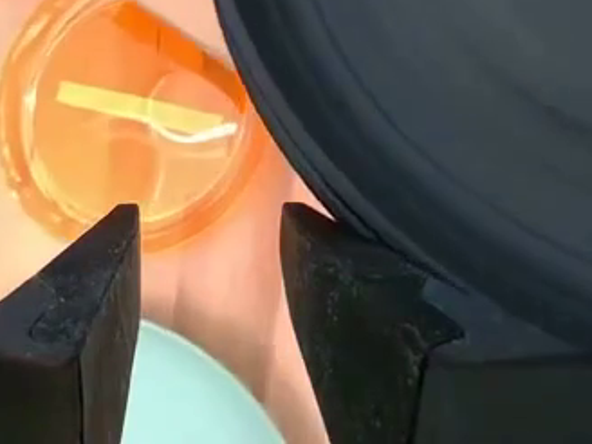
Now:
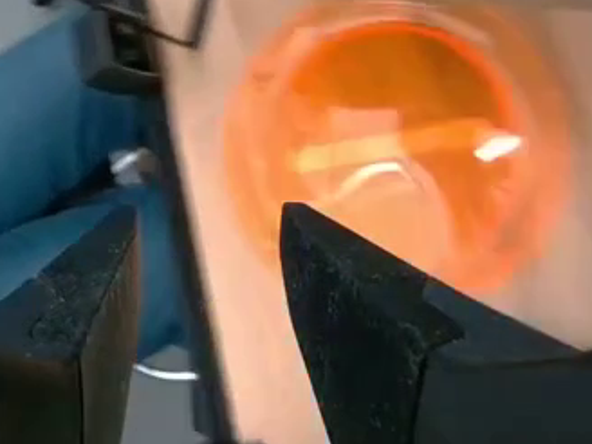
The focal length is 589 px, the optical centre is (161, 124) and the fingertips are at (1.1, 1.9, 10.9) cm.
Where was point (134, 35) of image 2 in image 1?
out of view
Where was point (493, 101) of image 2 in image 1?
[236, 93]
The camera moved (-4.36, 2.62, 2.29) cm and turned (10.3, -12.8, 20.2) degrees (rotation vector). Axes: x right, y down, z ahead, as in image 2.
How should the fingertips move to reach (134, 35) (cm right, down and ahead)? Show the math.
In image 1: out of view, so can't triangulate
Depth ≈ 35.2 cm
Right of the camera = (x - centre x) · depth / focal length = (134 - 161) · 35.2 / 589 = -1.6 cm
Down from the camera = (y - centre y) · depth / focal length = (35 - 124) · 35.2 / 589 = -5.3 cm
From the fingertips = (right, down, depth) - fingertips = (-1.6, -5.3, 35.2) - (1.1, 1.9, 10.9) = (-2.7, -7.2, 24.3) cm
Between the fingers? no
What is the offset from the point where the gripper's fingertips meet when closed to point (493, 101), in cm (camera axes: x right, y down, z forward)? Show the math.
In image 1: (236, 93)
Lens distortion: small
Corrected for the turn = (236, 93) rotated by (-10.3, 12.8, -20.2) degrees = (376, 149)
Shift in x = 376 - 493 = -117 px
Pixels from centre = 376 - 161 = 215 px
Depth = (focal length · move right - pixels from centre · move ahead) / shift = (589 · (-4.36) - 215 · 2.29) / (-117) = (-2568.04 - 492.35) / (-117) = -3060.39 / (-117) = 26.2 cm
Right of the camera = (x - centre x) · depth / focal length = (493 - 161) · 26.2 / 589 = 14.8 cm
Down from the camera = (y - centre y) · depth / focal length = (101 - 124) · 26.2 / 589 = -1.0 cm
From the fingertips = (right, down, depth) - fingertips = (14.8, -1.0, 26.2) - (1.1, 1.9, 10.9) = (13.7, -2.9, 15.3) cm
Between the fingers? no
